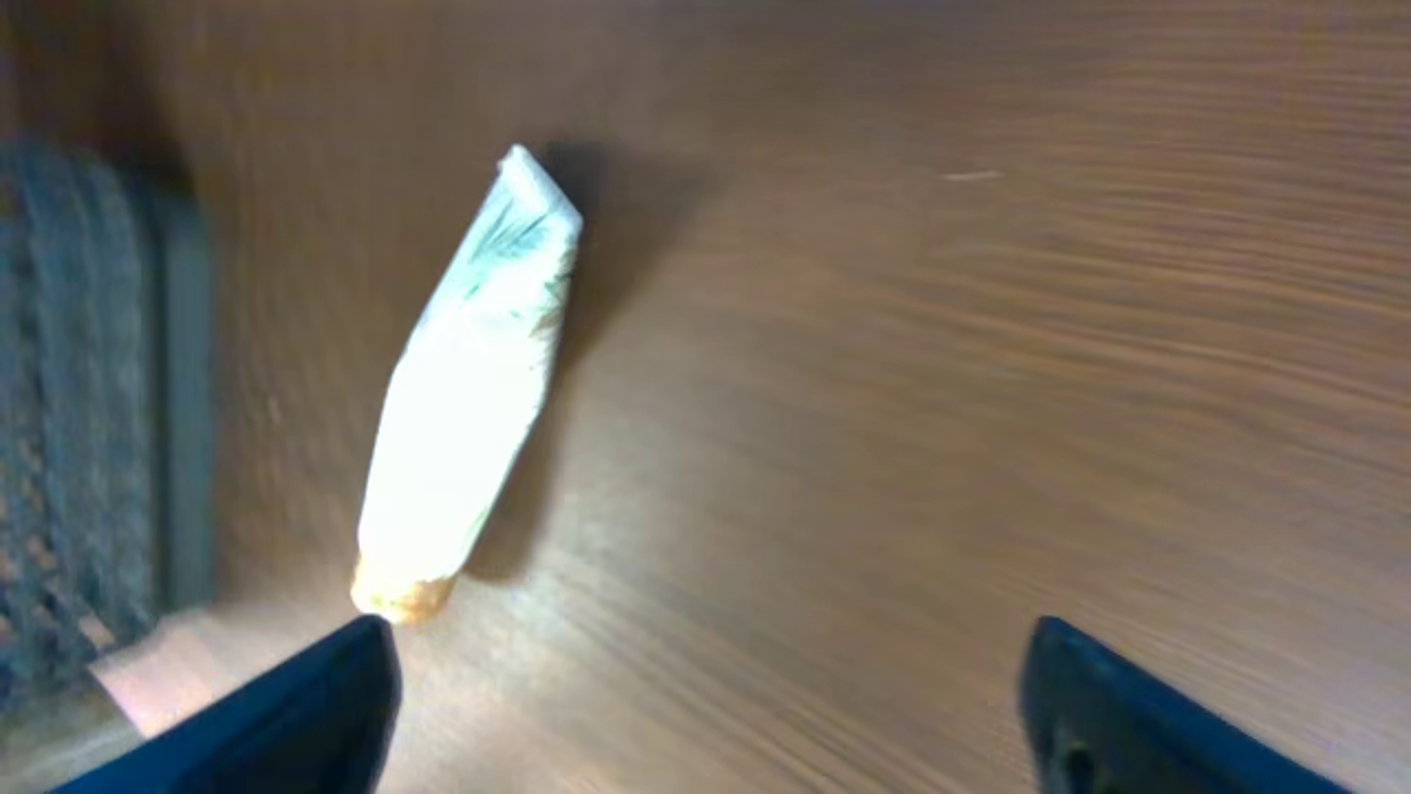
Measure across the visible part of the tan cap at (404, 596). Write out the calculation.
Real size ≈ 4.1 cm
Edge pixels: (354, 587), (443, 603)
Size in pixels = √((443 - 354)² + (603 - 587)²) = 90 px
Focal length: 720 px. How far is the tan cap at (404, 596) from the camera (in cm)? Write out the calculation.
Distance = focal length · real size / size in pixels = 720 · 4.1 / 90 = 32.8 cm
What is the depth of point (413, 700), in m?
0.405
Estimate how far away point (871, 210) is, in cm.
22.8
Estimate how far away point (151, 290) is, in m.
0.460
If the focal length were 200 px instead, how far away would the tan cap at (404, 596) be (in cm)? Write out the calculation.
Distance = focal length · real size / size in pixels = 200 · 4.1 / 90 = 9.1 cm
